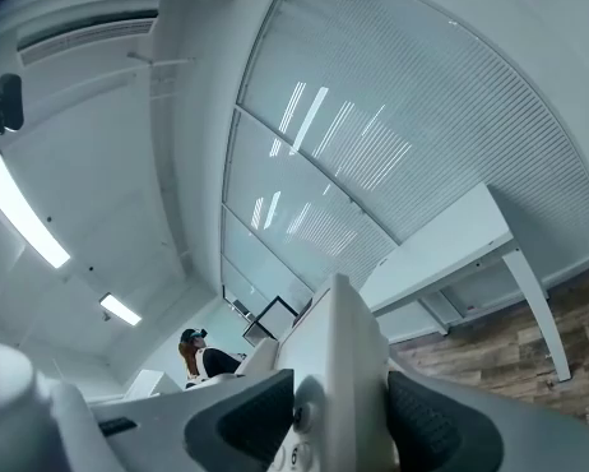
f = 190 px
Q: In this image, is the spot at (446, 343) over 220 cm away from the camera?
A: No.
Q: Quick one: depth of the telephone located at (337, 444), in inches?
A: Maybe 2.0 in.
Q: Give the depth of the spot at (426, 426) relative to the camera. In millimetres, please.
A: About 41 mm from the camera.
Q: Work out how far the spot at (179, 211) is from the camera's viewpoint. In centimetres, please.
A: Around 341.7 cm.
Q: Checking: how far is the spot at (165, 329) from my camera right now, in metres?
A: Maybe 3.845 m.
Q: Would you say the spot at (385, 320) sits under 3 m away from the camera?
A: Yes.
